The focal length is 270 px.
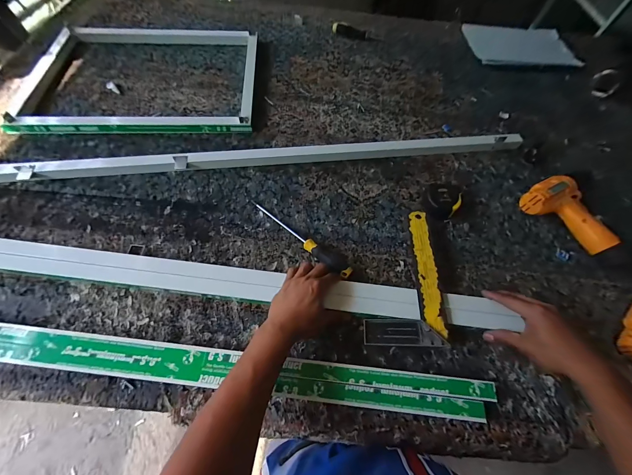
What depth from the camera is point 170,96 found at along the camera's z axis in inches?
27.89

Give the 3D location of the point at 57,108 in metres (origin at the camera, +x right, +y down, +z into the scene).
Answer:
(-0.634, -0.316, 0.670)

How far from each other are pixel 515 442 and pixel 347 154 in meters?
0.584

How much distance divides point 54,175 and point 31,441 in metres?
1.299

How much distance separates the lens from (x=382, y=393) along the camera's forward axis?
0.387m

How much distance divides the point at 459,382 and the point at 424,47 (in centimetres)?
93.2

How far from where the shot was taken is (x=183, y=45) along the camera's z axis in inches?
32.67

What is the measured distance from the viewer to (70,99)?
689mm

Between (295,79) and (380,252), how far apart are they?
56.2 centimetres

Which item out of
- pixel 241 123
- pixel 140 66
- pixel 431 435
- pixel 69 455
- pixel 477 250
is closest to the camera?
pixel 431 435

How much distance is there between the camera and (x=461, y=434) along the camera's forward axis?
39.0 cm

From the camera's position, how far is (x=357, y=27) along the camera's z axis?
35.86 inches

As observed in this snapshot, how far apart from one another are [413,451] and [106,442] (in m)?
1.365

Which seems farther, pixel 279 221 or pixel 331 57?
pixel 331 57

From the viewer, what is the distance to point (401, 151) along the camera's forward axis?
658mm

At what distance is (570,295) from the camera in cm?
49.7

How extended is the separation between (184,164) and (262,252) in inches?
10.32

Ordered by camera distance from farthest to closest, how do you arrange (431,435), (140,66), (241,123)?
(140,66), (241,123), (431,435)

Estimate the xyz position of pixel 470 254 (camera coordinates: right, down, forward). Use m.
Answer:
(0.298, 0.033, 0.526)

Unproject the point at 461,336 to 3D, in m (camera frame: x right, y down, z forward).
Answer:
(0.242, 0.164, 0.453)

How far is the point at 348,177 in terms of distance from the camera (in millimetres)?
610

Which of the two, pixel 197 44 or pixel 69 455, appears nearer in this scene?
pixel 197 44

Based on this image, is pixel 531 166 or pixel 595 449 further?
pixel 531 166
